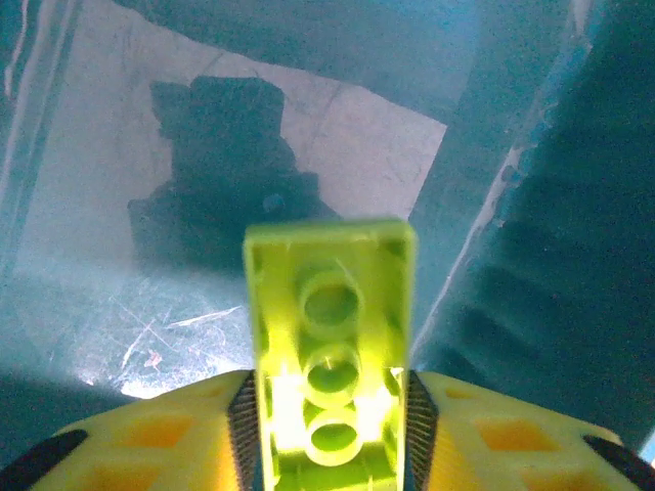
I'd like to know the distance between the lime green brick at column 329, row 308 and pixel column 68, row 375. No need to be exact. 0.08m.
I'd like to know the distance between pixel column 362, row 86 and pixel column 249, row 98. No need to be exact. 0.03m.
Would the lime green brick at column 329, row 308 be more than 0.11m from the camera in this shot? Return a boolean. False
As seen in the photo, which lies farther from the camera: pixel column 362, row 86 or pixel column 445, row 369? Pixel column 445, row 369.
the depth at pixel column 33, row 286? No need to be exact. 0.10m.
Is distance camera to pixel column 68, row 375 smaller than 0.06m? Return a boolean. False
Is pixel column 249, row 98 nearer than 0.047m to the camera or not? Return a boolean. False
Find the depth of pixel column 306, row 284. No need to be exact. 0.08m.
